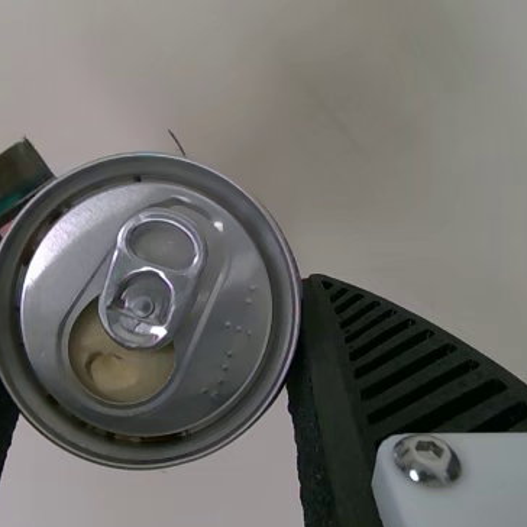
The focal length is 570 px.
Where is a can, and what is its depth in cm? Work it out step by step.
Position in the image: (144, 291)
Edge pixels: (142, 154), (142, 468)
Size in the image = 468 - 154 = 314 px
Actual size ≈ 5.3 cm
Distance from the camera = focal length × actual size / size in the image = 570 × 5.3 / 314 = 9.6 cm
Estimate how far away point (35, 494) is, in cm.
24.7
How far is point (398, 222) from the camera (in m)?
0.260
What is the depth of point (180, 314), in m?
0.094
